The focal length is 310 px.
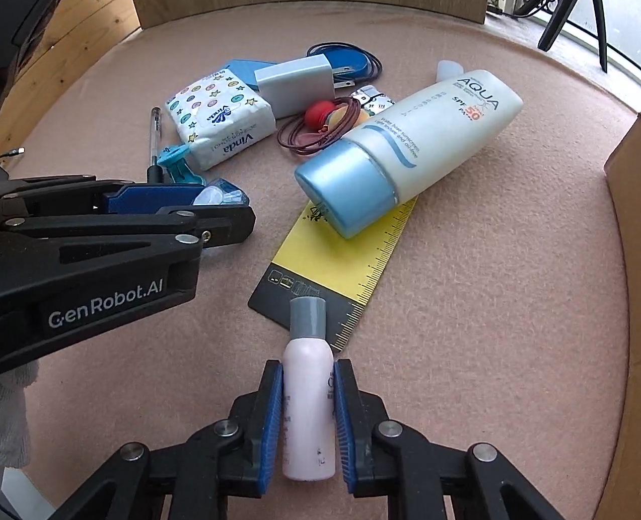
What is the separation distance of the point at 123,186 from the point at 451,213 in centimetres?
16.2

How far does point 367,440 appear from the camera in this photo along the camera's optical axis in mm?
69

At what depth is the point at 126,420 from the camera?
0.393ft

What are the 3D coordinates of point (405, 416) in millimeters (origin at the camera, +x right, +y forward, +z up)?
(36, 113, -63)

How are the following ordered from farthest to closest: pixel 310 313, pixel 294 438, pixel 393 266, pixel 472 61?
pixel 472 61 → pixel 393 266 → pixel 310 313 → pixel 294 438

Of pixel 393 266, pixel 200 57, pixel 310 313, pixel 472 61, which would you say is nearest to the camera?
pixel 310 313

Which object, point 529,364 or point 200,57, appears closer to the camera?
point 529,364

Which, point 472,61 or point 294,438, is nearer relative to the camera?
point 294,438

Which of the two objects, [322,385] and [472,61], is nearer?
[322,385]

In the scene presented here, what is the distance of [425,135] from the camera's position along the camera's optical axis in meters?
0.129

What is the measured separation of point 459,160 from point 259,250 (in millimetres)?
109

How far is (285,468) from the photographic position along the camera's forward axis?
94 mm

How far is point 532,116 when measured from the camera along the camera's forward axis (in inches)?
7.11

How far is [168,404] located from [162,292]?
0.275ft

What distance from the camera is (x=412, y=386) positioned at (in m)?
0.118

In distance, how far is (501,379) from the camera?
0.114 metres

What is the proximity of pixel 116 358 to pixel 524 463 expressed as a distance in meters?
0.211

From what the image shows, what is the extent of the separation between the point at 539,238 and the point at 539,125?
10.8 centimetres

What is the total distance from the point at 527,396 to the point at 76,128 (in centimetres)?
45.1

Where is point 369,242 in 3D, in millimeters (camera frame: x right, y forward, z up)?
(23, 146, 9)

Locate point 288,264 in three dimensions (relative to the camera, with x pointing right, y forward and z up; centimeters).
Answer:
(-1.5, 14.6, -0.2)

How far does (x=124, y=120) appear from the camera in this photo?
0.228m

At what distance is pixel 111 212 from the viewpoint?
0.381 ft
